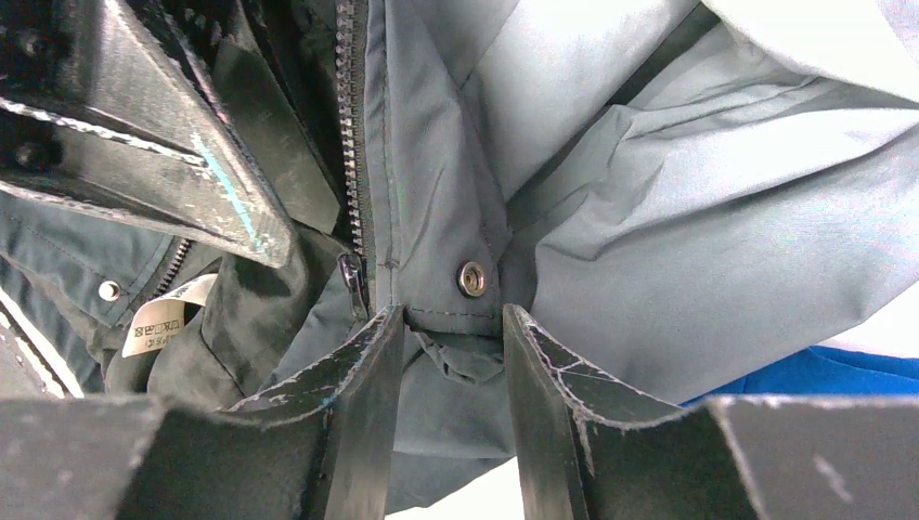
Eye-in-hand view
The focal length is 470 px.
(1) Right or left: which way to slide the gripper toward the white label at x=157, y=322?
Solution: The lateral correction needed for the white label at x=157, y=322 is to the left.
(2) Which one is less far from the gripper tips: the zipper teeth at x=180, y=260 or the metal snap at x=474, y=271?
Solution: Among the zipper teeth at x=180, y=260 and the metal snap at x=474, y=271, the end effector's fingertips are closer to the metal snap.
(3) Robot, how far forward along the gripper's pointing direction is the white label at x=157, y=322 from your fingertips? Answer in millimetres.
Solution: Along the tool axis, the white label at x=157, y=322 sits beyond the tool tip by 17 mm.
